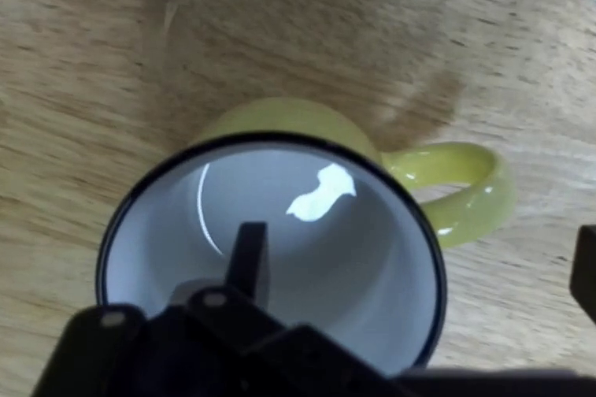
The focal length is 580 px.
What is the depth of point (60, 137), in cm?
23.2
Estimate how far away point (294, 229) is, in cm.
24.1
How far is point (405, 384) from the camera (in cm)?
9.3
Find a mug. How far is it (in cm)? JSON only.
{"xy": [283, 168], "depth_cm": 23.4}
